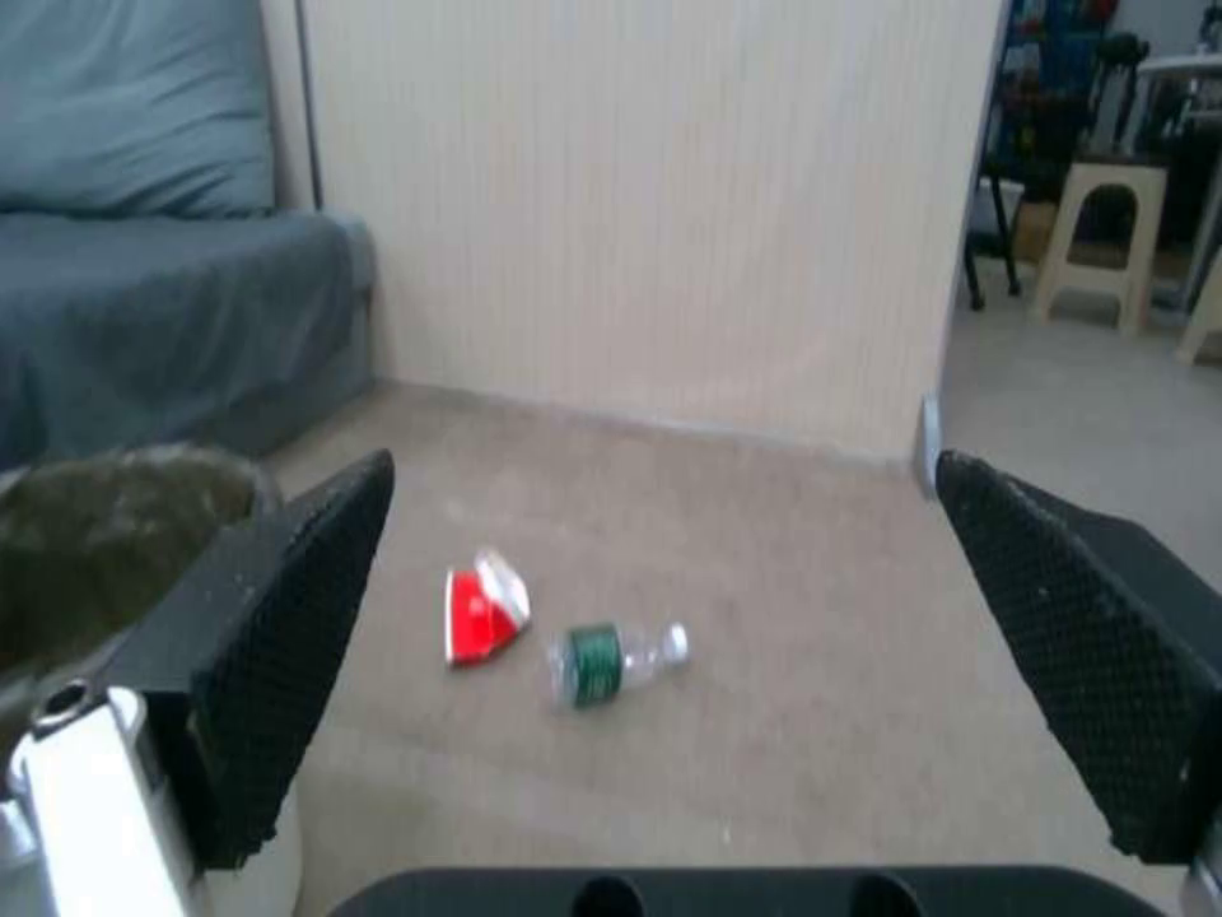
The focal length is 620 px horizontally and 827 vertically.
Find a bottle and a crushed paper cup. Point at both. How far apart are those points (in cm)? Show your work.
Bottle: pixel (600, 660), depth: about 63.4 cm
Crushed paper cup: pixel (485, 596), depth: about 75.8 cm
Difference in the image plane: about 14.5 cm
Depth difference = 75.8 - 63.4 = 12.4 cm
Total distance = sqrt(difference in the image plane^2 + depth difference^2) = sqrt(14.5^2 + 12.4^2) = 19.1 cm
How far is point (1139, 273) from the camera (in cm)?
223.3
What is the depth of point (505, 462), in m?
1.143
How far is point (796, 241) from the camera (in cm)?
115.4
